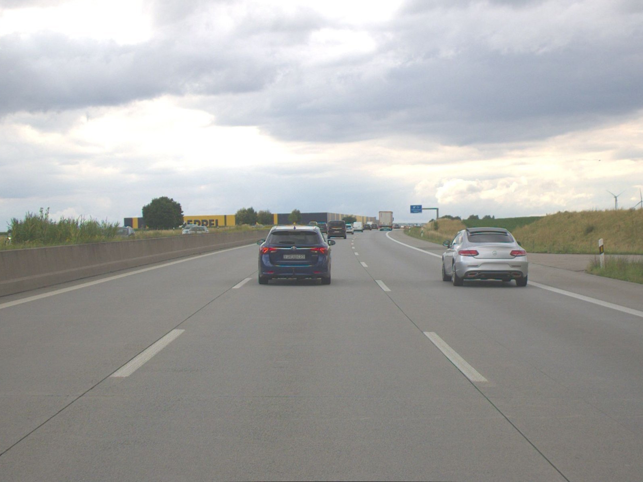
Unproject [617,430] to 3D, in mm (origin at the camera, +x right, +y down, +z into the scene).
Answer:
(2211, 1411, 10279)

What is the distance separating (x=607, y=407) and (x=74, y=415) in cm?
439

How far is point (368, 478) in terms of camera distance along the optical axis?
8369mm

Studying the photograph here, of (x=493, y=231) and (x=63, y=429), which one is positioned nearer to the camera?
(x=63, y=429)

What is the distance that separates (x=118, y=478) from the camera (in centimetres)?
829

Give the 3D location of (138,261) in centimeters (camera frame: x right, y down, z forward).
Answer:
(-597, 67, 4502)

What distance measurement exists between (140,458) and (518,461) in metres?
2.47

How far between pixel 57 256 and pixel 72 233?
7764 mm

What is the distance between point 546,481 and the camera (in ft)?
27.2

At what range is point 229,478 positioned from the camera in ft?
27.2

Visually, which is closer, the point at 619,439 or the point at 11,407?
the point at 619,439

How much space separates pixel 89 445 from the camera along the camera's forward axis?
9.49 metres

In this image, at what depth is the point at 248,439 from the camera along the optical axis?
987 cm

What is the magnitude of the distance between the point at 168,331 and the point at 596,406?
28.8ft

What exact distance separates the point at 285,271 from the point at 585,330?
12.5 metres

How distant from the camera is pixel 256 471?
8.47m

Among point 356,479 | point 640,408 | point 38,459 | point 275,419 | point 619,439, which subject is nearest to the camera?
point 356,479

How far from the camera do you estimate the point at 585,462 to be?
8.96 m

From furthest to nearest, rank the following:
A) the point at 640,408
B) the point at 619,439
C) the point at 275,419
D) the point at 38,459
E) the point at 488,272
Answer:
the point at 488,272 > the point at 640,408 > the point at 275,419 > the point at 619,439 > the point at 38,459

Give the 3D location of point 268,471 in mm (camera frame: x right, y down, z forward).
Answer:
(-330, 1416, 8525)

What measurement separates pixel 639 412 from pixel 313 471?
389 cm

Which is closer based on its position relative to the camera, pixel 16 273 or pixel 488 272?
pixel 16 273

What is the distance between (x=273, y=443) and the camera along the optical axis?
378 inches
